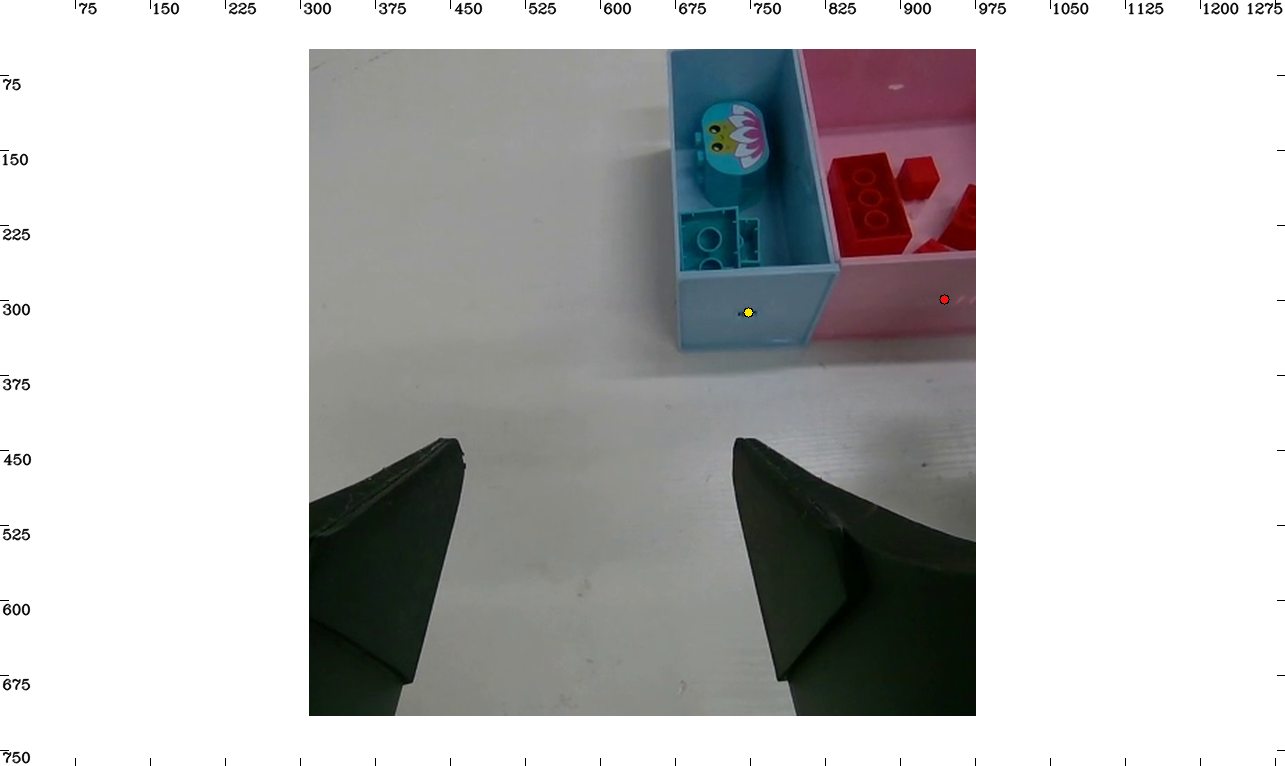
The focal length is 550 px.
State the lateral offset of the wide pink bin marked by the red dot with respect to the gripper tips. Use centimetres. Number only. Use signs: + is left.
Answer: -17.3
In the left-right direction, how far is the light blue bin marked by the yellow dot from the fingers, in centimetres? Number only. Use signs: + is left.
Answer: -7.5
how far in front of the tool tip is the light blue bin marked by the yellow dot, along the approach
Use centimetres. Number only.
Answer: 12.5
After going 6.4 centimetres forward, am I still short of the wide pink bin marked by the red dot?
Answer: Yes
